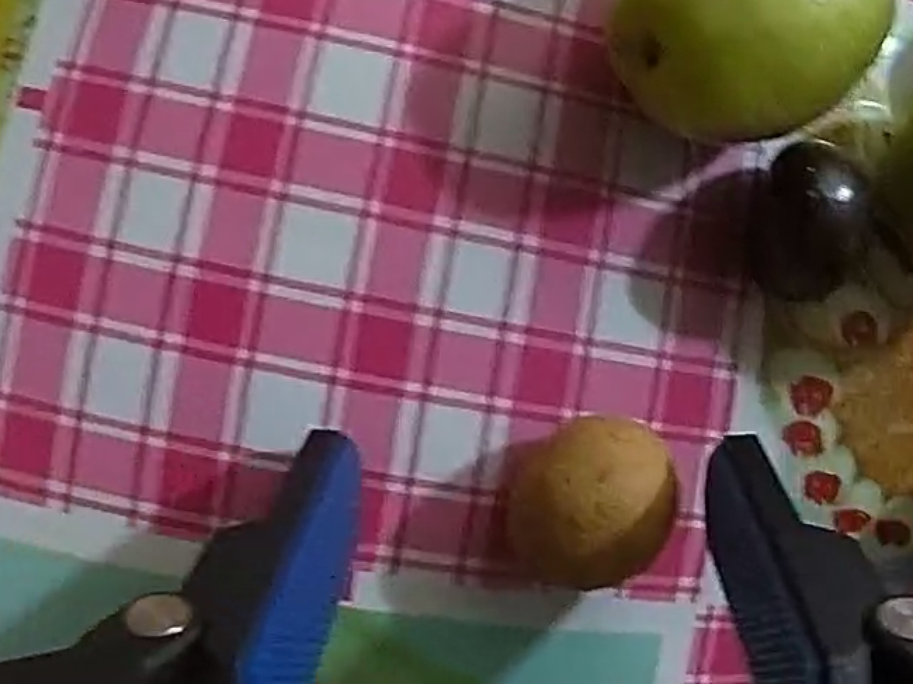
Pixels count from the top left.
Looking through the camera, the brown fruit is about eleven centimetres away.
